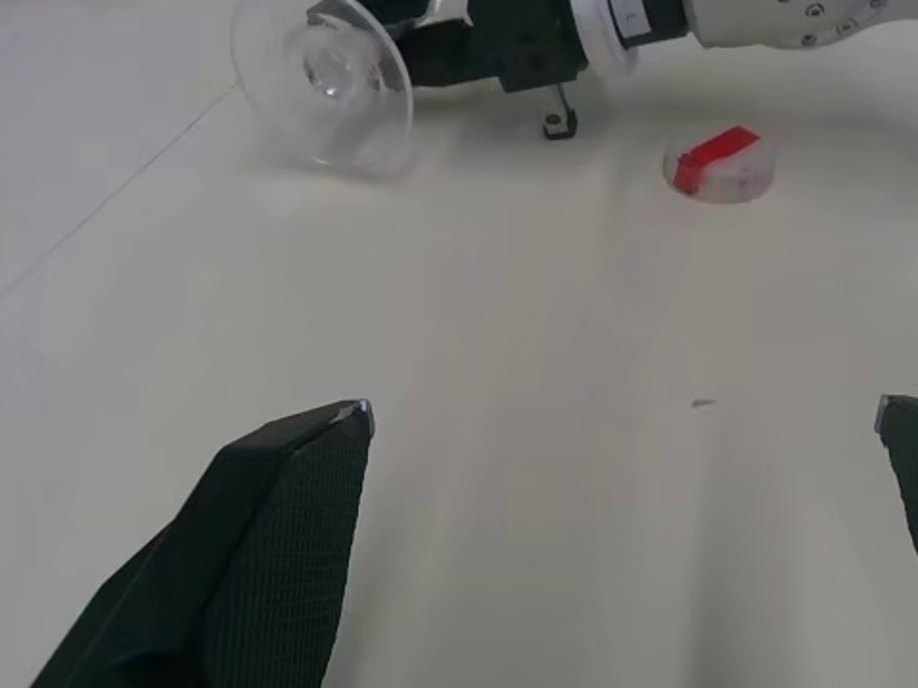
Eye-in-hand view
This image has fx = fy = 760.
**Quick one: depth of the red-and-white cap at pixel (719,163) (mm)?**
about 266 millimeters

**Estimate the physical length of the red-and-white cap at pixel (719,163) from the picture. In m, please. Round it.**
about 0.04 meters

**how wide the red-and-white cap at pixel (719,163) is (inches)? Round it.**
about 1 inch

